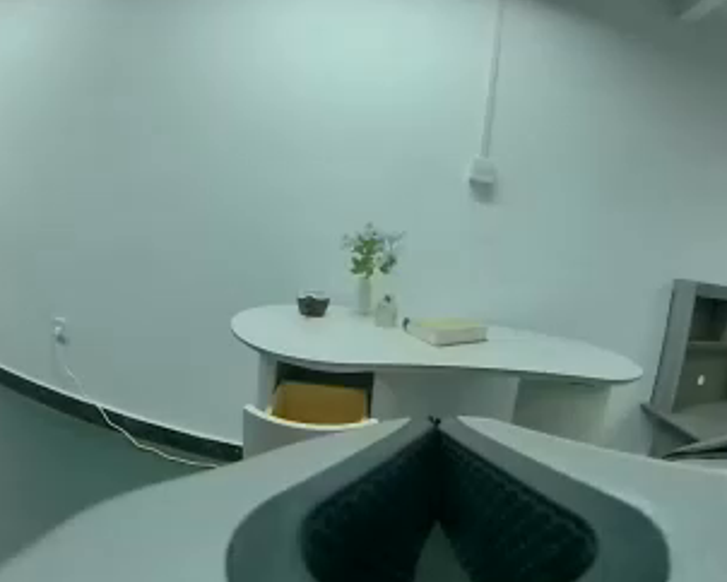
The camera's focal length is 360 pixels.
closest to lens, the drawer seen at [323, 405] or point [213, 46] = drawer seen at [323, 405]
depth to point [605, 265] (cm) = 131.5
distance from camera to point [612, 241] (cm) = 129.8
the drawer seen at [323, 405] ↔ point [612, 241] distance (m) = 1.300
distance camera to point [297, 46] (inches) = 49.8
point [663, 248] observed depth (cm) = 128.8
